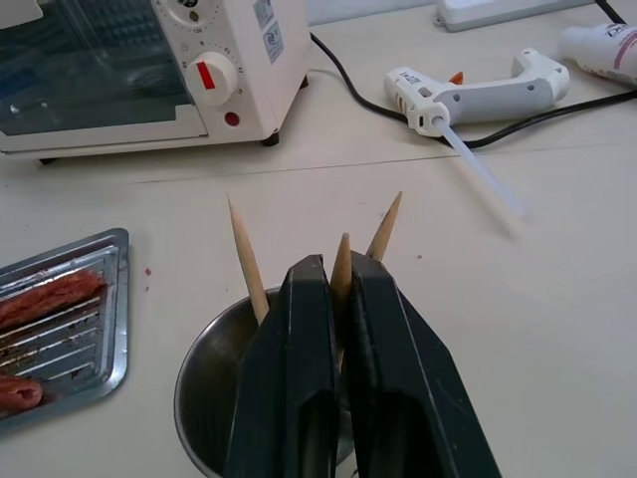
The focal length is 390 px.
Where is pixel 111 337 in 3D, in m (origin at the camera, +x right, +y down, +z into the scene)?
(-0.129, 0.065, 0.252)

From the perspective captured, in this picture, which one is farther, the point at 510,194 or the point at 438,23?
the point at 438,23

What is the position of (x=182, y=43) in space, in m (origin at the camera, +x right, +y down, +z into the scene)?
(-0.100, -0.149, 0.301)

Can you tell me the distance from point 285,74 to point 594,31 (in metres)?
0.273

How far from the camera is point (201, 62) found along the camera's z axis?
0.975 feet

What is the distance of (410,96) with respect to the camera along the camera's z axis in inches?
13.17

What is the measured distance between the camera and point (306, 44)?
0.435 metres

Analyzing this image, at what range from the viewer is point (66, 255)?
31.0cm

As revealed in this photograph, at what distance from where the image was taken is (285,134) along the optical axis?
0.403 metres

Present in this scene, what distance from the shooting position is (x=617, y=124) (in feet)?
0.949

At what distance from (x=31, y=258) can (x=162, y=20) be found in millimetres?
215

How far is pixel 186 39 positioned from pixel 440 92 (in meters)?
0.203

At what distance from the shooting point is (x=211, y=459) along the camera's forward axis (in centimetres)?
12.7

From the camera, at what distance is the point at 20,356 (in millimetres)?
254

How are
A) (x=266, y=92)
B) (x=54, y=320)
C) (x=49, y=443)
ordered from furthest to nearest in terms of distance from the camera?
1. (x=266, y=92)
2. (x=54, y=320)
3. (x=49, y=443)

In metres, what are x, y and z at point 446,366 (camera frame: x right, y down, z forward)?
(0.021, 0.021, 0.062)

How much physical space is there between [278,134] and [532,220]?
237mm

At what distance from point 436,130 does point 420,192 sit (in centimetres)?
6.3

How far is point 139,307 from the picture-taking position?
0.273 meters

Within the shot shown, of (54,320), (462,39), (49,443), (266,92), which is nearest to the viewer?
(49,443)

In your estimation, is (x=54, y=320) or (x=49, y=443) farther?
(x=54, y=320)

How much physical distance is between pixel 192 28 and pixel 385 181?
186 millimetres
